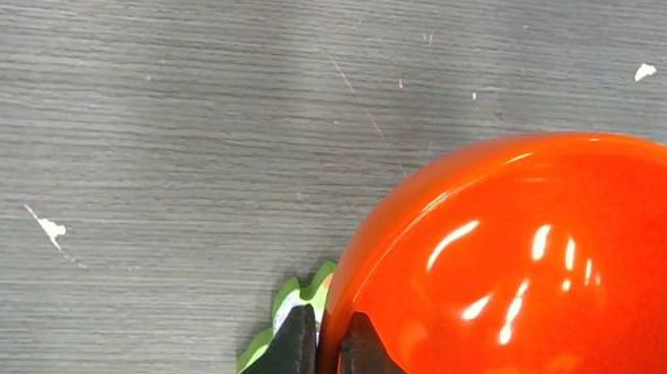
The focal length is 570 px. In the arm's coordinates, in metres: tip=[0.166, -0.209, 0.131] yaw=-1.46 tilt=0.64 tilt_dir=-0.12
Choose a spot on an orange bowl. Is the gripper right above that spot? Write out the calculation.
Orange bowl: at (521, 274)
Where the gripper would land: (285, 235)
Offset right in the image ≈ 0.058 m
Offset up in the image ≈ 0.010 m (as if seen from straight overhead; perspective puts the point's pixel below the landing spot)
Image right, in the arm's axes = (cos(yaw), sin(yaw)) = (cos(-1.46), sin(-1.46)) = (0.111, -0.994)
Image up, in the arm's axes = (-sin(yaw), cos(yaw)) = (0.994, 0.111)
Move = offset right × image right + offset up × image up = 0.058 × (0.111, -0.994) + 0.010 × (0.994, 0.111) = (0.016, -0.057) m
Target = tip + move = (0.166, -0.209) + (0.016, -0.057) = (0.182, -0.266) m
Distance to move = √(0.016² + (-0.057)²) = 0.059 m
Lined up (within 0.02 m)? 0.059 ≥ 0.02, so no
